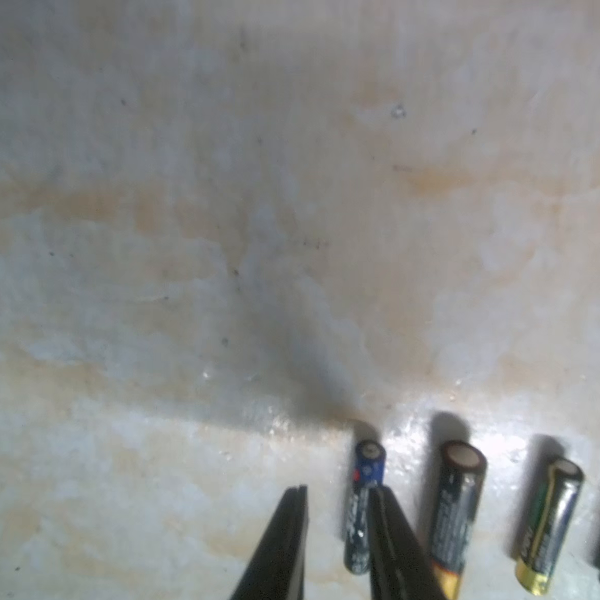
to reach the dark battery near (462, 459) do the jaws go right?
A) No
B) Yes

B)

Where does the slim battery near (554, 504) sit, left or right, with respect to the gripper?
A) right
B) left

A)

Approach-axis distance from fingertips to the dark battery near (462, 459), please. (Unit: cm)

0.9 centimeters

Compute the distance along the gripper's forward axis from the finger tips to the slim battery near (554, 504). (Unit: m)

0.005 meters

